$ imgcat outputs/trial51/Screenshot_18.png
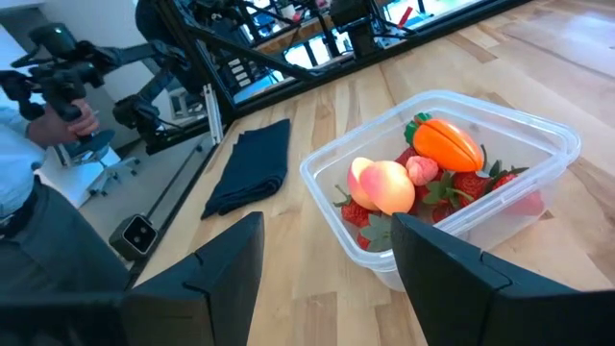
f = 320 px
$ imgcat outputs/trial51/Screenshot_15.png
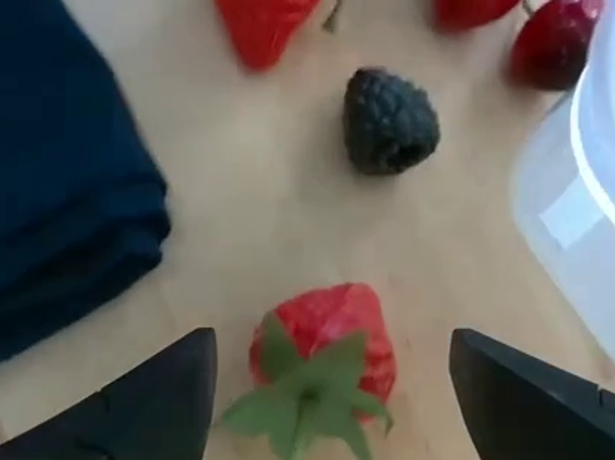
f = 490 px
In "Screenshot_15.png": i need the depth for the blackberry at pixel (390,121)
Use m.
The camera is 0.11 m from the blackberry at pixel (390,121).
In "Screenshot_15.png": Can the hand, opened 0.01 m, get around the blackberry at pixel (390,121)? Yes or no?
no
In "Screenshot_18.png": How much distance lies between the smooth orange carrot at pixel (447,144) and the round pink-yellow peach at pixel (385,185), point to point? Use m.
Straight line: 0.06 m.
